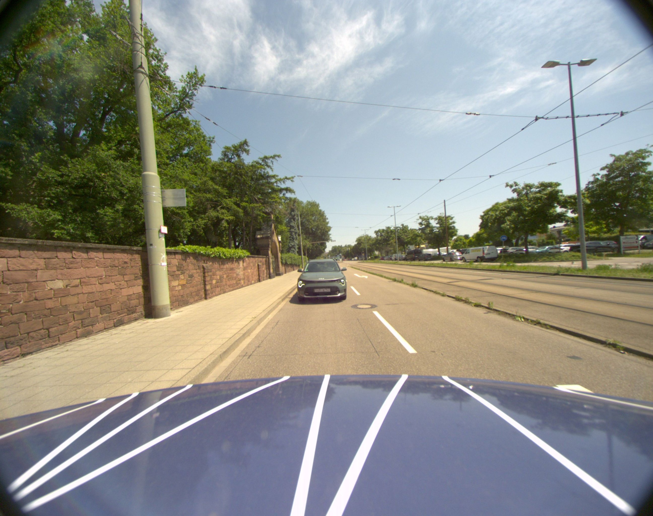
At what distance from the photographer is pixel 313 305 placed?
27.2 ft

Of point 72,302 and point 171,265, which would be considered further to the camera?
point 171,265

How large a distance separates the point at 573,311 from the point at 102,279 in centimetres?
1145

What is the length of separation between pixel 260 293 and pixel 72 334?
6.91 meters

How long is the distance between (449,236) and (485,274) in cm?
3305

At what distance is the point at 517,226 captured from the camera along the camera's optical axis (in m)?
25.5

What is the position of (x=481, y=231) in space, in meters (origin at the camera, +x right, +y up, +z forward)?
(39.25, 7.35, 58.64)

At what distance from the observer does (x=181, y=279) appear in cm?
792

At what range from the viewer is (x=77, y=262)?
4.70 meters

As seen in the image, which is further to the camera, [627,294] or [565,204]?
[565,204]

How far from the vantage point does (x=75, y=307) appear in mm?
4600

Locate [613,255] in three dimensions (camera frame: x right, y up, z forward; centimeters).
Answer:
(2734, 49, 2193)

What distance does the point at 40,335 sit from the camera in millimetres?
3995

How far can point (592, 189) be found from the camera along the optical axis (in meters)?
22.6

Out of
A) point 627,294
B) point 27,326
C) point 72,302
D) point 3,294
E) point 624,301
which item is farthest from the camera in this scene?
point 627,294

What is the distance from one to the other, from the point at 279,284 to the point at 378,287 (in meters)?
6.65

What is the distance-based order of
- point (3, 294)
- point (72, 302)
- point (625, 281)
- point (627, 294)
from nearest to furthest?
point (3, 294), point (72, 302), point (627, 294), point (625, 281)

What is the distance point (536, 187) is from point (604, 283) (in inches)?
853

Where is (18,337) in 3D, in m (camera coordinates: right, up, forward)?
(-5.01, -1.24, 3.71)

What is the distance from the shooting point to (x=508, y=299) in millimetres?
7511

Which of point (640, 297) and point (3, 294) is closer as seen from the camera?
point (3, 294)

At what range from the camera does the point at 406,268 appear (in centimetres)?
2682

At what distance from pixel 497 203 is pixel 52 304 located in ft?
241
